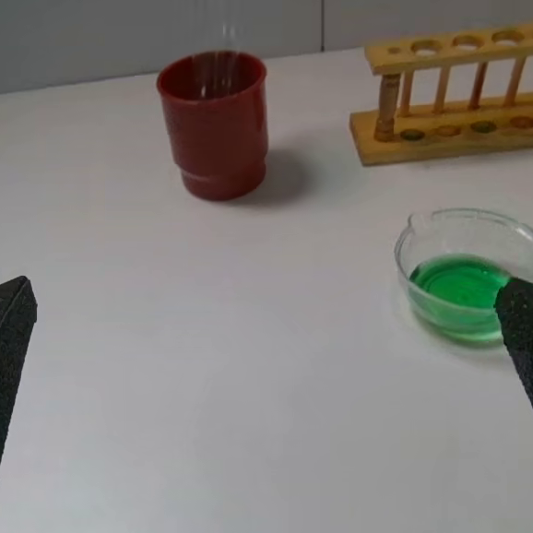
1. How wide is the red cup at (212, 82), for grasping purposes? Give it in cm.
7.4 cm
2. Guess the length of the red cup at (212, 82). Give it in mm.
114 mm
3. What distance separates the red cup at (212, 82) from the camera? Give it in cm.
47.6 cm
